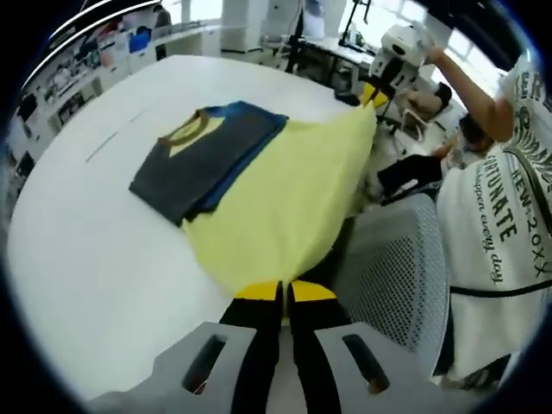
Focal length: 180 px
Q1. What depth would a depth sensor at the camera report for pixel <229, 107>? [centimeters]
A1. Approximately 38.5 centimetres.

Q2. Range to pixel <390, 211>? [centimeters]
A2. Approximately 19.1 centimetres.

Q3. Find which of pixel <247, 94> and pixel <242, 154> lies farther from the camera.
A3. Pixel <247, 94>.

